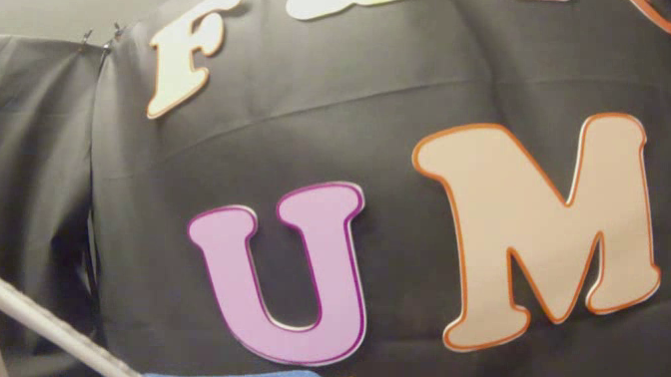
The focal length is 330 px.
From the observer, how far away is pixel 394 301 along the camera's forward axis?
374 millimetres

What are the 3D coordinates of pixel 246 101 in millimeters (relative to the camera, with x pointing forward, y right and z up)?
(501, -145, 171)

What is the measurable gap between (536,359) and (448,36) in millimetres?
536

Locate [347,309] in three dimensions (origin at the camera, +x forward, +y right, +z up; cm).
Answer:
(38.8, 1.7, -17.9)

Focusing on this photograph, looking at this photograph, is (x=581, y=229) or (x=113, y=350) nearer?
(x=581, y=229)

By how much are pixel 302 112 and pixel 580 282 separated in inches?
18.32

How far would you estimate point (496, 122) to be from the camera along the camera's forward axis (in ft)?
1.201

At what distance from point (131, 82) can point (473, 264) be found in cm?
85.7

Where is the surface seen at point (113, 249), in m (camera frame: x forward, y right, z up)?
(0.549, -0.475, -0.123)

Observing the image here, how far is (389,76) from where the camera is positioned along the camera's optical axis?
42.4 cm

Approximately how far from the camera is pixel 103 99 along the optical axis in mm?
680

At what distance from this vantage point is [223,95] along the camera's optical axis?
52.3 cm

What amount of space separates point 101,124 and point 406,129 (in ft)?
2.431

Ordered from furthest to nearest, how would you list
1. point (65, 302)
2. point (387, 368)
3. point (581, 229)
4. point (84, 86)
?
point (84, 86), point (65, 302), point (387, 368), point (581, 229)

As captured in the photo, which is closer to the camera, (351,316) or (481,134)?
(481,134)

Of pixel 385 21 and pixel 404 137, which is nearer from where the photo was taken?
pixel 404 137

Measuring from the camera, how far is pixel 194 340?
0.449 m

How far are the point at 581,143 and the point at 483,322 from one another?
29.6cm

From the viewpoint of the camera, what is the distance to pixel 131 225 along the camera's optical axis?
1.786 feet

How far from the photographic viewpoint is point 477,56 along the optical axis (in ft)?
1.287

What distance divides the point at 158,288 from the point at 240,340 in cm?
20.1

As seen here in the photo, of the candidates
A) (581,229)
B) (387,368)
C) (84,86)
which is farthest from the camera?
(84,86)

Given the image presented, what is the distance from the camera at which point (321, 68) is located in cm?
46.7
